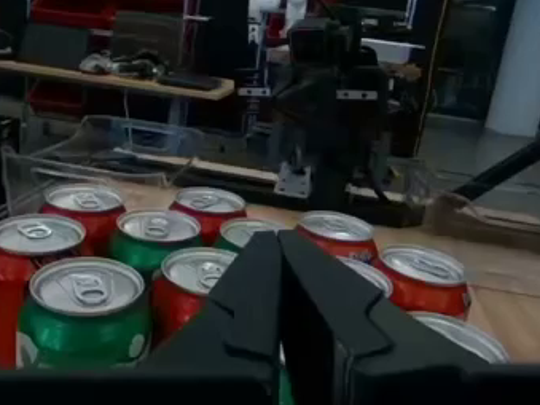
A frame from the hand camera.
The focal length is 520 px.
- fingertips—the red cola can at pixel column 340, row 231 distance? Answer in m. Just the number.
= 0.264
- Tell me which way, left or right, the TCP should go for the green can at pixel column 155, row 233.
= left
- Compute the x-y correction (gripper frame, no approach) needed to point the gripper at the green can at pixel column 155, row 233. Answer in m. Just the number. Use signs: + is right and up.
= (-0.055, -0.096)
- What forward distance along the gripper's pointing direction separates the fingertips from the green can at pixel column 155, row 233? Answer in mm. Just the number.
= 194
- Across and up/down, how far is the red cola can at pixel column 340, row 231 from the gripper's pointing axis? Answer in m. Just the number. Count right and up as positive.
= (0.070, -0.113)
